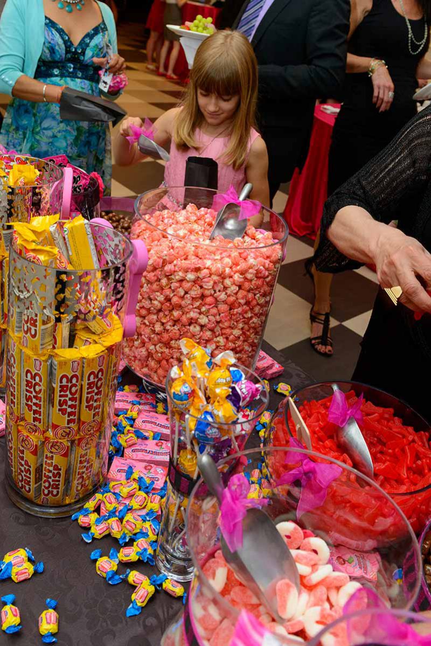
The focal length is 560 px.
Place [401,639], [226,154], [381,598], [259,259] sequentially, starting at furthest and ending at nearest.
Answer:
[226,154]
[259,259]
[381,598]
[401,639]

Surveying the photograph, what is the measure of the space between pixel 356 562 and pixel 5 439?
23.4 inches

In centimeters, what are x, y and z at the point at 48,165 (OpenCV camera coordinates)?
(-33, -32, 112)

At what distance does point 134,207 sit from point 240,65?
2.54 ft

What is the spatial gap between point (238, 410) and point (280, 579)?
21cm

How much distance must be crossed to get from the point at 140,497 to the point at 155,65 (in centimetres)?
820

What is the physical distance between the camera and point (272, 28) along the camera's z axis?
2.25 metres

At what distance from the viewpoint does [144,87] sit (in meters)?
6.99

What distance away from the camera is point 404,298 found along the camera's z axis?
1034mm

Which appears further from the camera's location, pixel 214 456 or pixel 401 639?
pixel 214 456

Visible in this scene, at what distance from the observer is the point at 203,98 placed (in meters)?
1.77

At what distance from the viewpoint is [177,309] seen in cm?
110

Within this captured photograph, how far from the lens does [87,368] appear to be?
776mm

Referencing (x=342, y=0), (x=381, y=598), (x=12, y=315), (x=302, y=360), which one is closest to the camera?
(x=381, y=598)

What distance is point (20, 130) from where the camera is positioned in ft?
7.62

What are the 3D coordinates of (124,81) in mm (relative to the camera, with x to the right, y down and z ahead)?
(-385, -1018, 2354)

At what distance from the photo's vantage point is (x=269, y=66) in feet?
7.36

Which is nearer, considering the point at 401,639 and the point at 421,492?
the point at 401,639

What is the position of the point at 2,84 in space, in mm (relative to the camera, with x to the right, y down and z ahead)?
(-819, -917, 2150)

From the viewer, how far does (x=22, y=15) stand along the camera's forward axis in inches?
82.1

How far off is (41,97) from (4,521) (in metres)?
1.77

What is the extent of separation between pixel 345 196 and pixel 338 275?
244 cm

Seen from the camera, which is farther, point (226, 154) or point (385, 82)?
point (385, 82)
